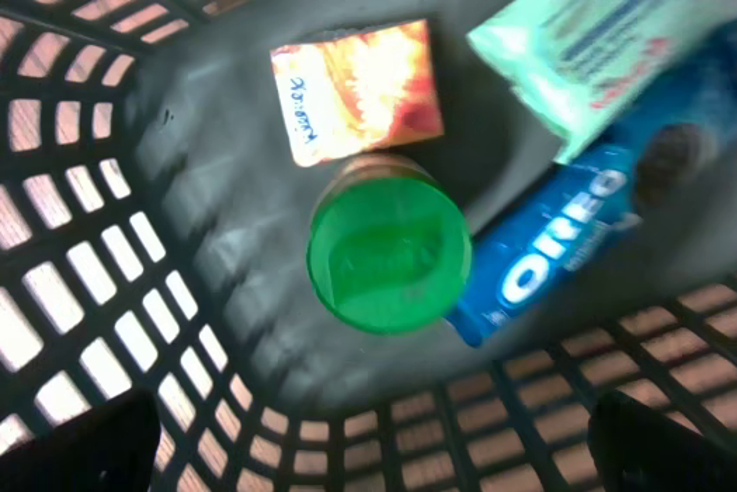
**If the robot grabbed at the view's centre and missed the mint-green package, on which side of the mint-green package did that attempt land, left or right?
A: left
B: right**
A

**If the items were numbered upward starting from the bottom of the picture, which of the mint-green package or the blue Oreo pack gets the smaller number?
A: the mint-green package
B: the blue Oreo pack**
B

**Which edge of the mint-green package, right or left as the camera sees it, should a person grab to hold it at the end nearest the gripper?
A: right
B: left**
B

